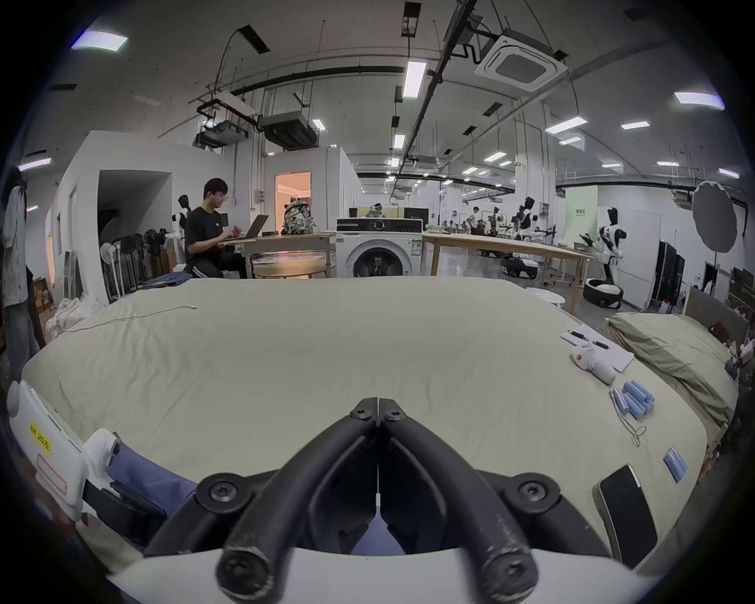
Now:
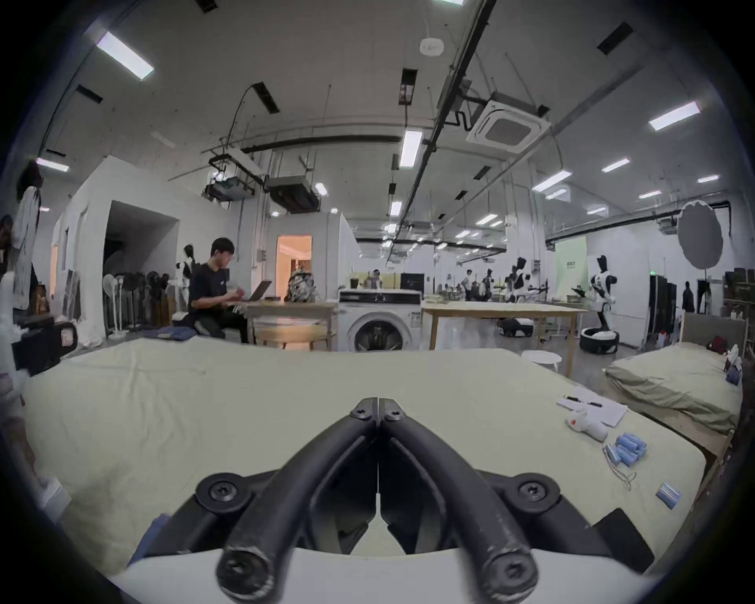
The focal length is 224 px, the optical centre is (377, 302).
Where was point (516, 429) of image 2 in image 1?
[518, 358]
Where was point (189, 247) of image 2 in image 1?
[183, 197]
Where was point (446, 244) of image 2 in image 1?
[452, 181]
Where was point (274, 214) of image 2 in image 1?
[270, 153]
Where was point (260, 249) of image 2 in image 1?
[257, 190]
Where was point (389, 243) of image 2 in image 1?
[393, 178]
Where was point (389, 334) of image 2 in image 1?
[389, 265]
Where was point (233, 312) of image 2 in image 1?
[231, 253]
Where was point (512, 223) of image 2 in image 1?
[522, 163]
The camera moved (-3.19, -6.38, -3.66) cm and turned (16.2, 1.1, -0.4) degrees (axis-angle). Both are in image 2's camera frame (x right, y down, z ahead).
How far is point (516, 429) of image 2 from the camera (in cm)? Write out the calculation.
Same point in image 1: (518, 358)
Lens distortion: too large to triangulate
Estimated depth ≈ 39.6 cm
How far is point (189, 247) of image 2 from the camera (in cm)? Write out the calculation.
Same point in image 1: (183, 197)
Lens distortion: too large to triangulate
Estimated depth ≈ 289.4 cm
